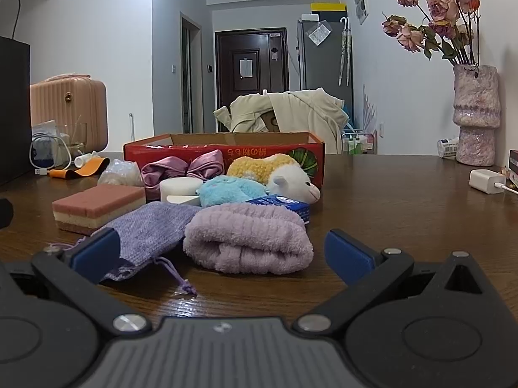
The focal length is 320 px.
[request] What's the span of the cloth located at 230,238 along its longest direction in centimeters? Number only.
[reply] 9.7
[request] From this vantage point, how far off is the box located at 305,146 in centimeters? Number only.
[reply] 45.7
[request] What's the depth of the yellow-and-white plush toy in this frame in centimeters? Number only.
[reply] 39.0
